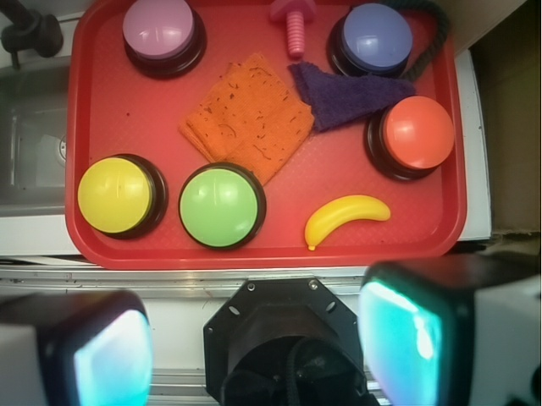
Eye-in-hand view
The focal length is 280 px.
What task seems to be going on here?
Possibly pressing buttons or picking up objects
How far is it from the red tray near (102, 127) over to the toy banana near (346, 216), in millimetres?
approx. 267 millimetres
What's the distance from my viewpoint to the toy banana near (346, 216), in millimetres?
approx. 266 millimetres
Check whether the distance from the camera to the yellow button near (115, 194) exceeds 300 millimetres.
no
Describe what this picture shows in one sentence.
A gripper is above a red tray that holds several colourful round buttons, an orange cloth, a purple cloth, a yellow toy banana and a pink bolt-shaped object, with a grey sink at the left.
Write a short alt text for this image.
Colourful buttons, cloths and a toy banana on a red tray, seen from above a gripper.
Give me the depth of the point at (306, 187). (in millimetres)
approx. 286 millimetres
